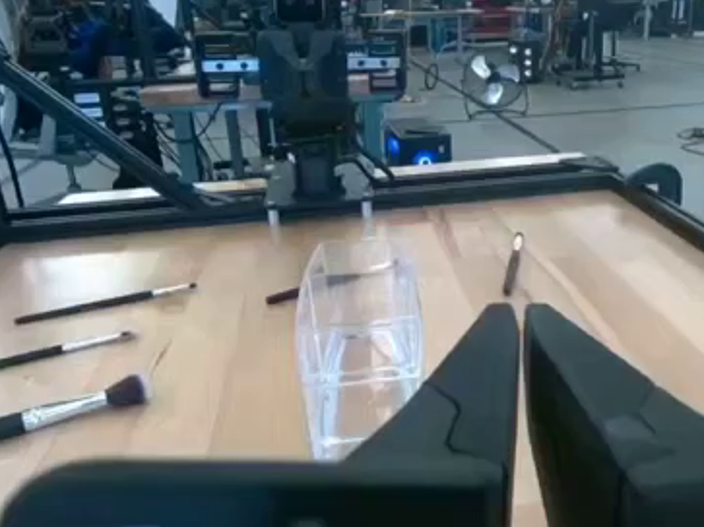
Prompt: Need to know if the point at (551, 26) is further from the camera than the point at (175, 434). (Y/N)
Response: Y.

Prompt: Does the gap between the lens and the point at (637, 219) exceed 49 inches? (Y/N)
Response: N.

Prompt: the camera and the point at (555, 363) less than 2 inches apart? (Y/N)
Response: N.

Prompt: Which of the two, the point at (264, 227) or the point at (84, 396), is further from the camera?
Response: The point at (264, 227).

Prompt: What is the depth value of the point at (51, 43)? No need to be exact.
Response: 99 inches.

